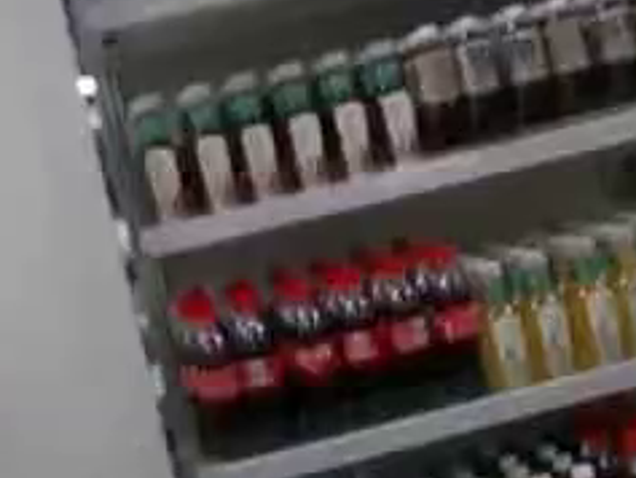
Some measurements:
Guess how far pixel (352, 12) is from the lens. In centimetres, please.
162.5 centimetres, roughly.
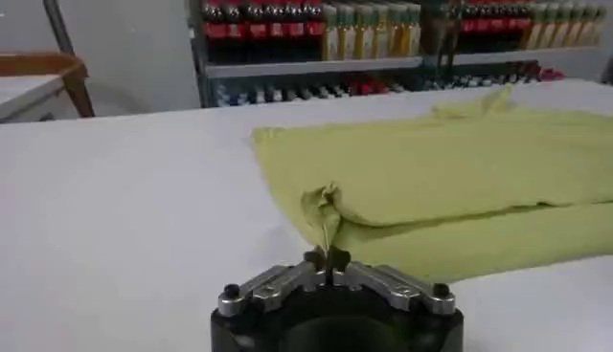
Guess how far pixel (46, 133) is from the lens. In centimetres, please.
42.3 centimetres, roughly.
